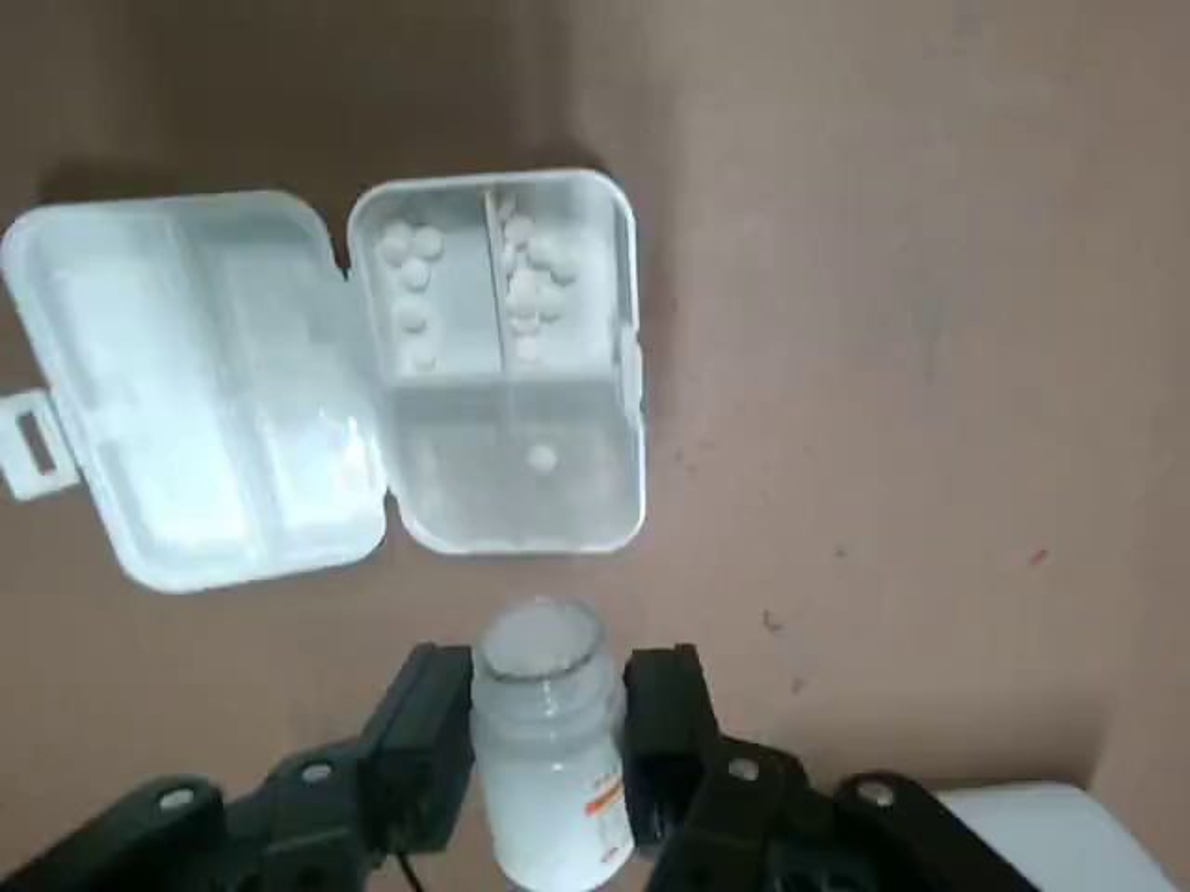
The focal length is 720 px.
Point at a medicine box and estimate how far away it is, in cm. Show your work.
Pixel: (463, 513)
Endpoints: (307, 204), (333, 564)
Apparent size = √((333 − 307)² + (564 − 204)²) = 361 px
Physical size ≈ 10.6 cm
Distance from the camera = focal length × physical size / apparent size = 720 × 10.6 / 361 = 21.1 cm
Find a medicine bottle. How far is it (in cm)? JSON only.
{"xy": [542, 783], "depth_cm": 12.1}
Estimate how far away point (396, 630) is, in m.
0.257
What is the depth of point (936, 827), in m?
0.087
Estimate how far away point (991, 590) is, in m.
0.273
